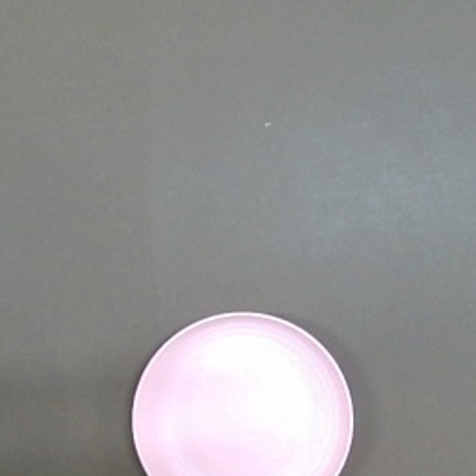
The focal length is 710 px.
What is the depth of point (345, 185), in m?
0.629
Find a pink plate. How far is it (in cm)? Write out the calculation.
Position in the image: (244, 401)
Edges: (132, 421), (352, 421)
Size in pixels = 352 - 132 = 220 px
Real size ≈ 19.5 cm
Depth = focal length * real size / size in pixels = 710 * 19.5 / 220 = 62.9 cm
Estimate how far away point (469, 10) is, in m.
0.615
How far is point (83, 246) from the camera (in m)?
0.636
